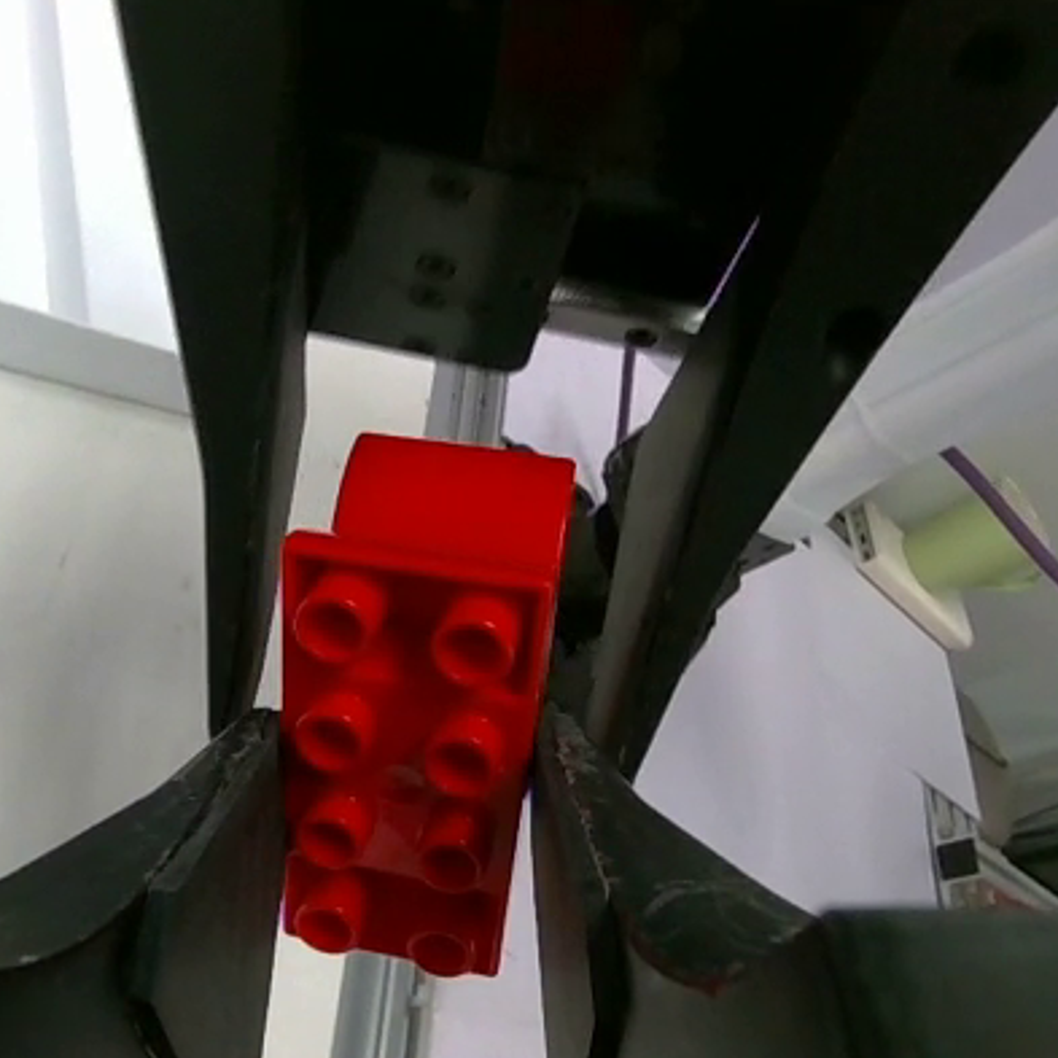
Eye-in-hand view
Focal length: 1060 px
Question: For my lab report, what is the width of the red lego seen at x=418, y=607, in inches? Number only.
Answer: 1.3

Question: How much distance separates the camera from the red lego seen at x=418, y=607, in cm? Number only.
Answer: 12.8

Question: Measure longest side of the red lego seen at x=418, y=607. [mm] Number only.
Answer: 72

